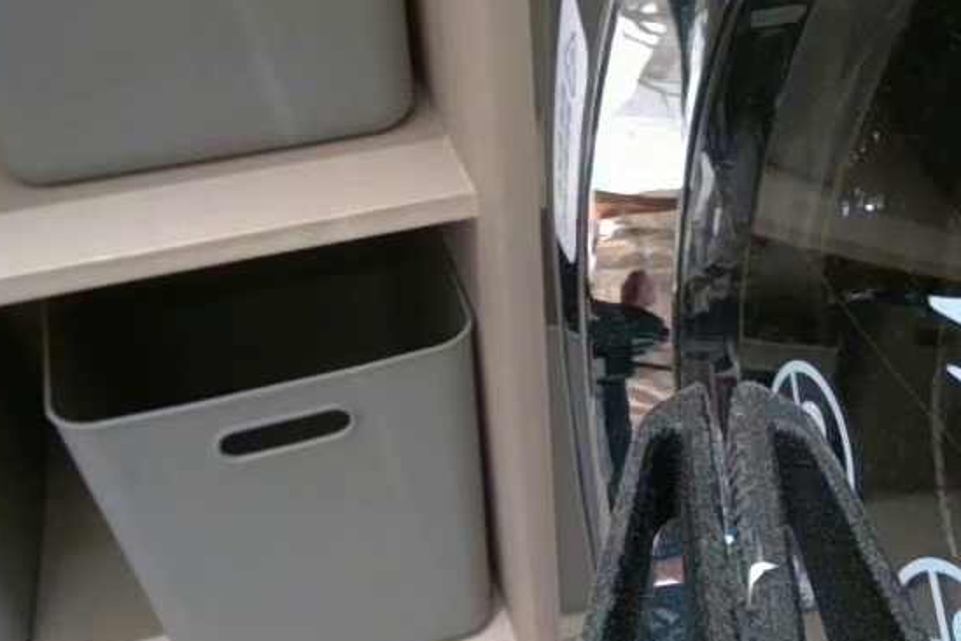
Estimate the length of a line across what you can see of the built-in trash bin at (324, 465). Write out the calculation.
Actual size: about 24.1 cm
Edges: (102, 508), (476, 436)
Apparent size = sqrt((476 - 102)^2 + (508 - 436)^2) = 381 px
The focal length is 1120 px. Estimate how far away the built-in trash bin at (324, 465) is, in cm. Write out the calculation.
Distance from the camera = focal length * actual size / apparent size = 1120 * 24.1 / 381 = 70.8 cm
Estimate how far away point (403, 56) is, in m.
0.66
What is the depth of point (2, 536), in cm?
86.8
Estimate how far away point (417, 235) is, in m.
0.83
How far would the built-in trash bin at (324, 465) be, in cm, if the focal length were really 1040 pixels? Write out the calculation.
Distance from the camera = focal length * actual size / apparent size = 1040 * 24.1 / 381 = 65.8 cm
